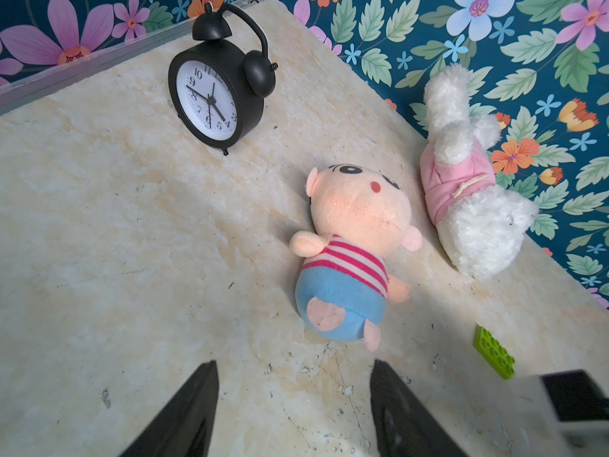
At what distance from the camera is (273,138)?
336 mm

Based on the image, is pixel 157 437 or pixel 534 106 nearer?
pixel 157 437

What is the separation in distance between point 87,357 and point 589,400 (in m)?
0.317

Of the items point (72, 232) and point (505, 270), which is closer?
point (72, 232)

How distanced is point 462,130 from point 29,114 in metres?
0.465

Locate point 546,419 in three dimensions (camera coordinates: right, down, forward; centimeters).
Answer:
(14.4, 10.7, 15.5)

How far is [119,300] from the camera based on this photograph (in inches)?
7.61

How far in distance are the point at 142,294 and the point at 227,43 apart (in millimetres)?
221

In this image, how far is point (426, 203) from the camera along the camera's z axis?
0.444 m

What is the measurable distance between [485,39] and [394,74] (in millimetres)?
143

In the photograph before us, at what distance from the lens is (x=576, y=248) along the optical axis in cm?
58.6

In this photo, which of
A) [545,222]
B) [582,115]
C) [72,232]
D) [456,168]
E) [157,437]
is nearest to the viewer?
[157,437]

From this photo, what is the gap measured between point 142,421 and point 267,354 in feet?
0.321

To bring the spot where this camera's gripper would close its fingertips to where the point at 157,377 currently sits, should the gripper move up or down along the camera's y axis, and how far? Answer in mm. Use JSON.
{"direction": "down", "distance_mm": 52}

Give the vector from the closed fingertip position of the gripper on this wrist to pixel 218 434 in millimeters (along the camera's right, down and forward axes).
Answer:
(-62, 94, 94)

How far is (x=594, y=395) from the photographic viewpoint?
153 millimetres

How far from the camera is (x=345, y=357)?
261 mm

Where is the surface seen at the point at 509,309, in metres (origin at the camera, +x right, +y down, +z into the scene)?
(0.342, 0.127, 0.433)

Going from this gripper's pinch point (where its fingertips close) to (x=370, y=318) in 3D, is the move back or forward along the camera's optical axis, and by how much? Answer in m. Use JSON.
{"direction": "forward", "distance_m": 0.123}

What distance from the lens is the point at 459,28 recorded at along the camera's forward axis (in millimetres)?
429

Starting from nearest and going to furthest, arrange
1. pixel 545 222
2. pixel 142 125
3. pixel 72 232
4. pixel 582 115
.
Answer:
pixel 72 232 → pixel 142 125 → pixel 582 115 → pixel 545 222

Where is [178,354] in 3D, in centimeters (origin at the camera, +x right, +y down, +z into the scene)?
(-9.9, 9.3, 19.7)

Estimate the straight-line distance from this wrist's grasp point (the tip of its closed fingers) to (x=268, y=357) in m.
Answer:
0.148

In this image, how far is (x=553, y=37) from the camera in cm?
39.6

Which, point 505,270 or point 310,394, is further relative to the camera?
point 505,270

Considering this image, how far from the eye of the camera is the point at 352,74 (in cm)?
50.7

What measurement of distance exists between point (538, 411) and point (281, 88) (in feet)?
1.378
